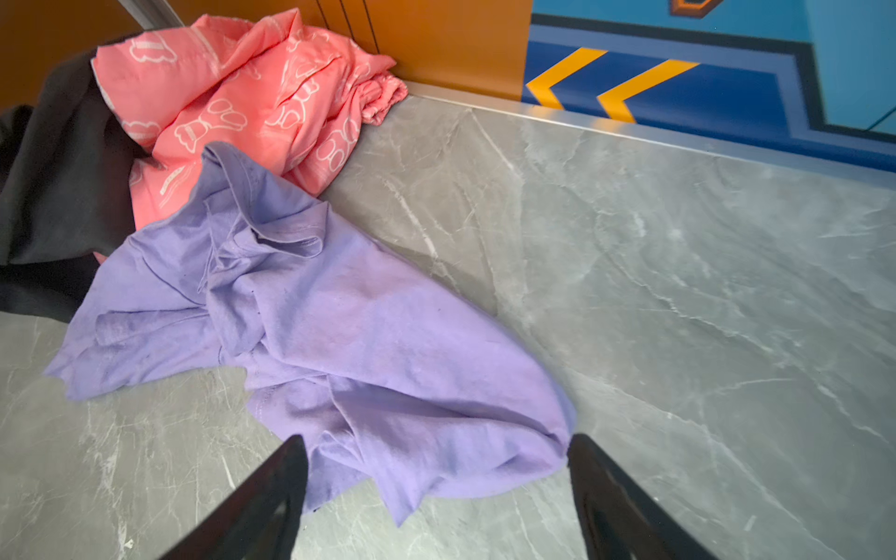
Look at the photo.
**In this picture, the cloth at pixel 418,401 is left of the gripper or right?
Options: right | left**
left

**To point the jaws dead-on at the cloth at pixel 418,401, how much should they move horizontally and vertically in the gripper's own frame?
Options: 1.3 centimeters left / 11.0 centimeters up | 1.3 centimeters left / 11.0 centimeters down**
1.3 centimeters left / 11.0 centimeters down

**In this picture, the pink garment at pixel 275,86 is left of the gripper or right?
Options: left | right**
left

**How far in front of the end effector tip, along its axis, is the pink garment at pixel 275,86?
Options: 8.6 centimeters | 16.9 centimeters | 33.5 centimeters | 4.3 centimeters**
33.5 centimeters

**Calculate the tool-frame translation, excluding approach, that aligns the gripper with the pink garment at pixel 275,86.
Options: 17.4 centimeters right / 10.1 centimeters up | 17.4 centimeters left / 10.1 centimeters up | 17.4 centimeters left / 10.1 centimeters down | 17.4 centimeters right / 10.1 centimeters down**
17.4 centimeters left / 10.1 centimeters up

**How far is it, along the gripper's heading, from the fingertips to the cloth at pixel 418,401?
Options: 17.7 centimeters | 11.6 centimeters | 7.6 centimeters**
11.6 centimeters

